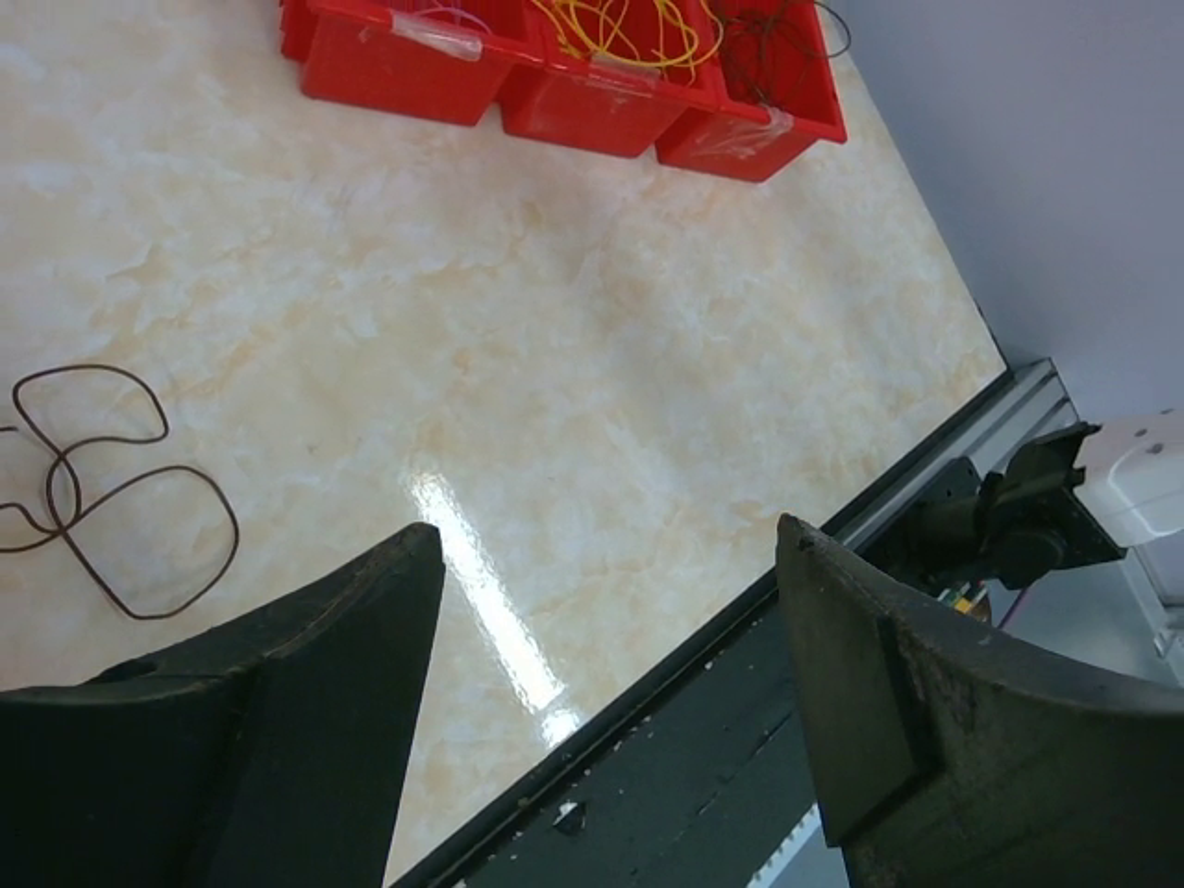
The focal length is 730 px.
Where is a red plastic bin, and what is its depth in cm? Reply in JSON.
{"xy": [380, 56], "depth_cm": 37.1}
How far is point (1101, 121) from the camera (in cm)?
62.0
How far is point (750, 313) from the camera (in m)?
0.53
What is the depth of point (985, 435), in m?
0.65
